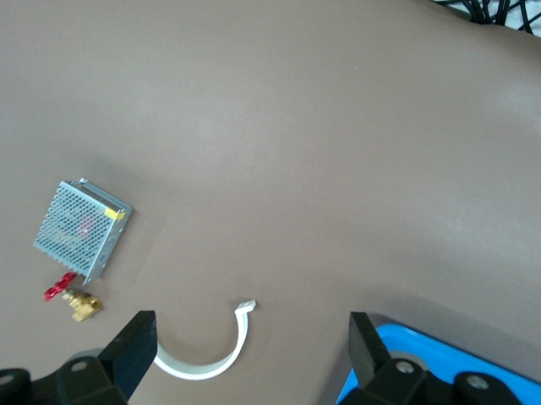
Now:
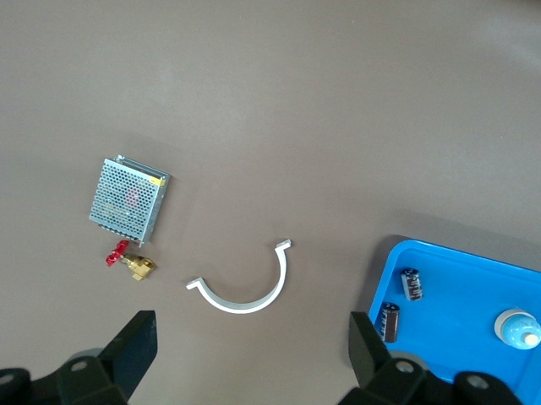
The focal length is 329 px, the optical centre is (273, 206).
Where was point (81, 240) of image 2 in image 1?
[27, 264]
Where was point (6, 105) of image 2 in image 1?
out of view
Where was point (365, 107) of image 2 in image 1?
[359, 163]
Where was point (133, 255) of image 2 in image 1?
[79, 290]
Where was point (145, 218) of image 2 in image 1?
[95, 253]
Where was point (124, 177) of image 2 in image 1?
[79, 204]
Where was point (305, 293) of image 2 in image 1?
[265, 365]
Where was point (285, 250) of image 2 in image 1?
[248, 313]
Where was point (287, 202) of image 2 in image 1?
[258, 258]
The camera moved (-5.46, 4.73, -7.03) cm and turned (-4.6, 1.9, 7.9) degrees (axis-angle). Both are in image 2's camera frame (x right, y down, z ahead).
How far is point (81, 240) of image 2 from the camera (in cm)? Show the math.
Match in image 1: (27, 264)
Lens distortion: small
Without the rotation = (27, 264) rotated by (4.6, -1.9, -7.9) degrees = (22, 272)
Shift in x = 22 - 81 = -59 px
Pixels from centre = 22 - 273 = -251 px
Depth = (focal length * move right - pixels from centre * move ahead) / shift = (329 * (-5.46) - (-251) * (-7.03)) / (-59) = (-1796.34 - 1764.53) / (-59) = -3560.87 / (-59) = 60.4 cm
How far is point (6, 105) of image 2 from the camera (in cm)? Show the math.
Match in image 1: out of view, so can't triangulate
Depth by eye ≈ 56.4 cm
